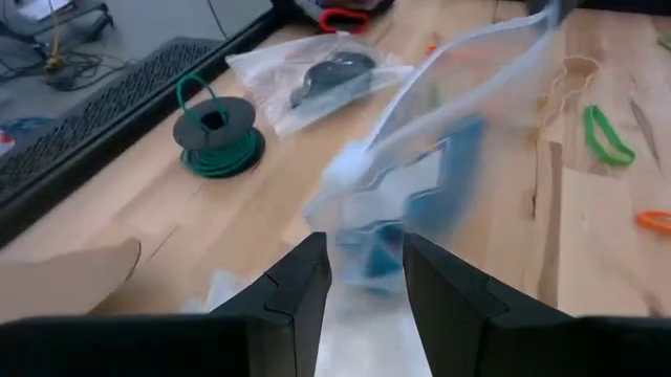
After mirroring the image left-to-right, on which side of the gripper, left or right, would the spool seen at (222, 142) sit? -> Right
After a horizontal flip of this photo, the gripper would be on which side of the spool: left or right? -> Left
